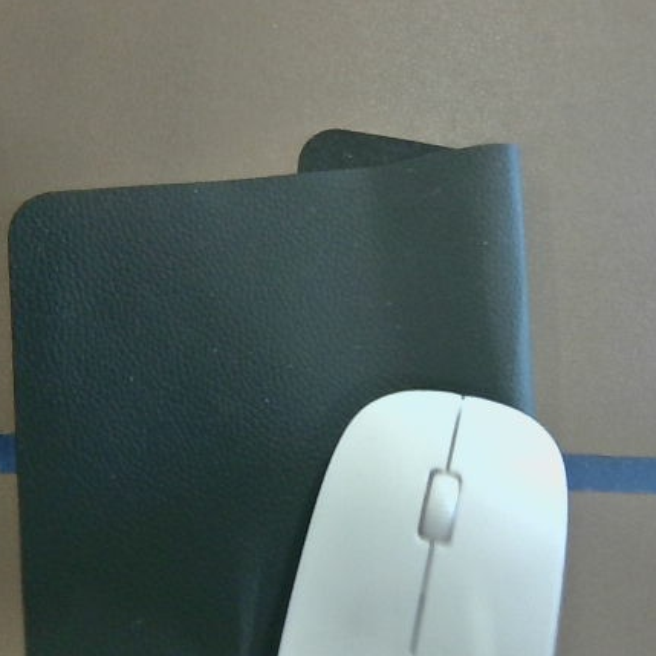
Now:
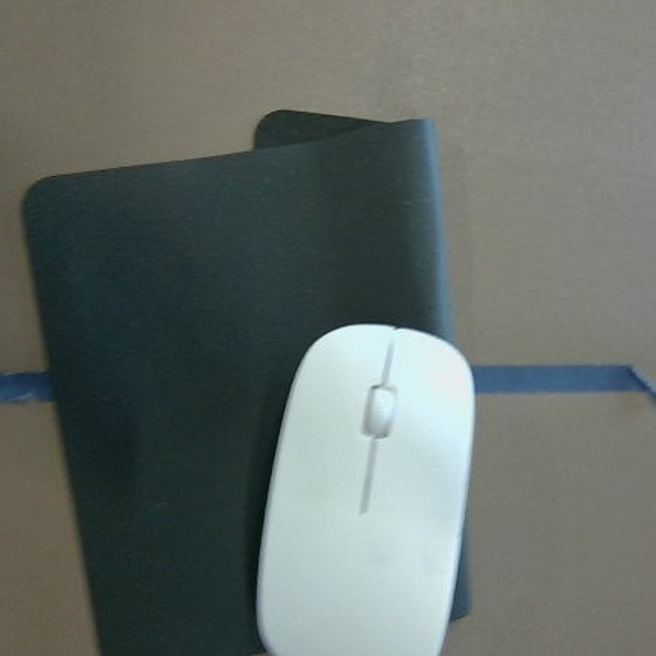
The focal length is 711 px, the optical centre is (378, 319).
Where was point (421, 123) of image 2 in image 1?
[504, 148]
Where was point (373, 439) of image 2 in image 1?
[431, 545]
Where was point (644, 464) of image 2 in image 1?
out of view
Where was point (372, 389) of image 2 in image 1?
[432, 474]
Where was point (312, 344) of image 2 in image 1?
[356, 414]
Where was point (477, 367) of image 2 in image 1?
[565, 455]
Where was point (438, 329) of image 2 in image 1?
[518, 401]
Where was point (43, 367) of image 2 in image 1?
[10, 427]
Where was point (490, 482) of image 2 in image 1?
[576, 608]
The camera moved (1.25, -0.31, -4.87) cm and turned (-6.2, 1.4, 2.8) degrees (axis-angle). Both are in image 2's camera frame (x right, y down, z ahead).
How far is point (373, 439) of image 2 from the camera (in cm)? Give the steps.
In image 1: (431, 545)
Lens distortion: small
Without the rotation = (431, 545) rotated by (6.2, -1.4, -2.8) degrees = (421, 460)
Parallax in x = 421 − 373 = 48 px
Pixels from centre = 421 − 378 = 43 px
Depth = (focal length × move right − pixels from centre × move ahead) ÷ parallax = (711 × 1.25 − 43 × (-4.87)) ÷ 48 = (888.75 − (-209.41)) ÷ 48 = 1098.16 ÷ 48 = 22.9 cm
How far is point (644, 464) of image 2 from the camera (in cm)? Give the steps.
In image 1: out of view, so can't triangulate
Estimated depth ≈ 25.5 cm
